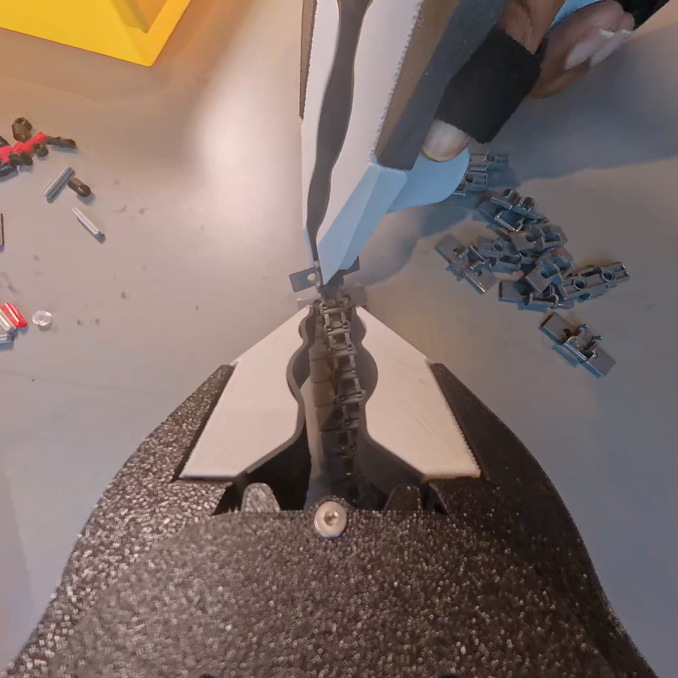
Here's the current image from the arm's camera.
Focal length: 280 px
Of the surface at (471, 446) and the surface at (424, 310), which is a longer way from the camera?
the surface at (424, 310)
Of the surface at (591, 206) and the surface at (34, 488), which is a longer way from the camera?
the surface at (591, 206)
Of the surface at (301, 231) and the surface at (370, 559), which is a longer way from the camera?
the surface at (301, 231)
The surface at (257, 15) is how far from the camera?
204 mm
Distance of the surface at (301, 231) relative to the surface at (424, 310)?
86 mm
